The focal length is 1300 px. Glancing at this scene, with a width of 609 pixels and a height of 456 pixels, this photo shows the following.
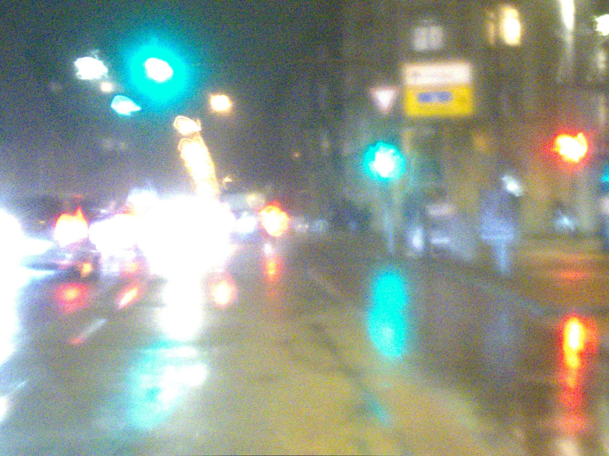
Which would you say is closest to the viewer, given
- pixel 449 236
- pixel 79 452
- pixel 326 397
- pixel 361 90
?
pixel 79 452

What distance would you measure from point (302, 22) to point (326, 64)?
1321 mm

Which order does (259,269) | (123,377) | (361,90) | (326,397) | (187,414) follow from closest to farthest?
1. (187,414)
2. (326,397)
3. (123,377)
4. (361,90)
5. (259,269)

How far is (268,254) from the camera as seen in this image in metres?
38.9

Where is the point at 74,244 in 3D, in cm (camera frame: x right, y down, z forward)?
(-481, 36, 2720)

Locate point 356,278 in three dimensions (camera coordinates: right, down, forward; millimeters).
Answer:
(1166, 1137, 29465)

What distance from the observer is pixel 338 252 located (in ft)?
97.2

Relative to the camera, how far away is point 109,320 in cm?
1704

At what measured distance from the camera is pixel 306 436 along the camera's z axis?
8.46 m

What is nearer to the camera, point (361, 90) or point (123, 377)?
point (123, 377)

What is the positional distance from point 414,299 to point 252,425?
2092 centimetres

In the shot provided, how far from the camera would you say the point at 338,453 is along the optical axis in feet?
25.4

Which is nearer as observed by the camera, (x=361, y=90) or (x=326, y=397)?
(x=326, y=397)

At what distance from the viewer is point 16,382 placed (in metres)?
11.2

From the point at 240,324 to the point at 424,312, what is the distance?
19.2 metres

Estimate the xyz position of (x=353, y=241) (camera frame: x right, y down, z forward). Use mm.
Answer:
(1346, 381, 35894)

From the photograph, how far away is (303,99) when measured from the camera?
35.8m

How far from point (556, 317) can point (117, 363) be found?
6579 millimetres

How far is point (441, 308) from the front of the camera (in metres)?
29.5

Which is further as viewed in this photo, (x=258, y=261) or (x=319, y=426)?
(x=258, y=261)

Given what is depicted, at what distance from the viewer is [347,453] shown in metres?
7.73

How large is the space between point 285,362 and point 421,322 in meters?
22.9

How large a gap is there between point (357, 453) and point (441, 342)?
22.0 metres
